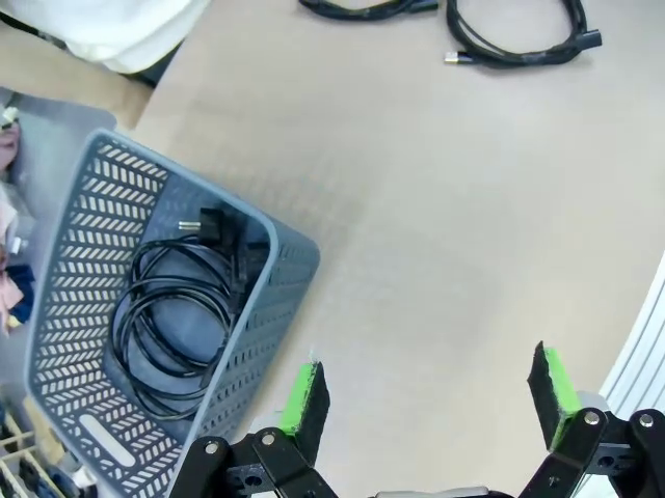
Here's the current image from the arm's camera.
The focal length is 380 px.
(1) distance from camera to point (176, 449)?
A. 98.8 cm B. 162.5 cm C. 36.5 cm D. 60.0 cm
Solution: C
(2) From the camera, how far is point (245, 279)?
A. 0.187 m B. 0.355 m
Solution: B
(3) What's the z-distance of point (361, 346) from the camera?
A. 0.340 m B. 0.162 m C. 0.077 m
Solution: A
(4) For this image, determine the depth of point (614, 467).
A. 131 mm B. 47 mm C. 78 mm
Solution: C
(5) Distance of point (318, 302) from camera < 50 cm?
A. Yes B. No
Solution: A
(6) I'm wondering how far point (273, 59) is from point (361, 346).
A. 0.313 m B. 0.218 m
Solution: A
